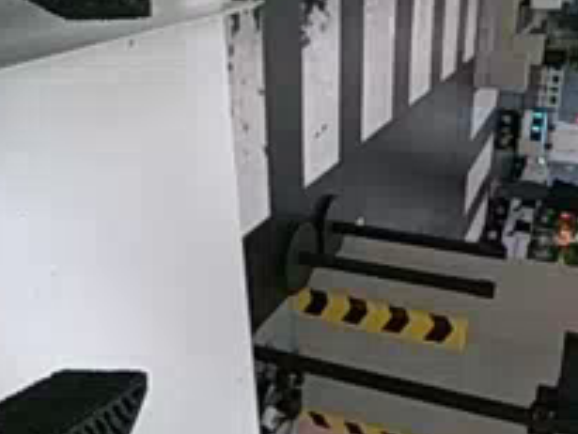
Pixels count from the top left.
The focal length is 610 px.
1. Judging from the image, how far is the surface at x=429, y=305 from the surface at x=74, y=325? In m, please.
2.35
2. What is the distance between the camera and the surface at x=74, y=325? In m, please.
0.52
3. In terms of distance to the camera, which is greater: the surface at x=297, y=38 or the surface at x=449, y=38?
surface at x=449, y=38
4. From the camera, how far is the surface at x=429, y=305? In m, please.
2.71
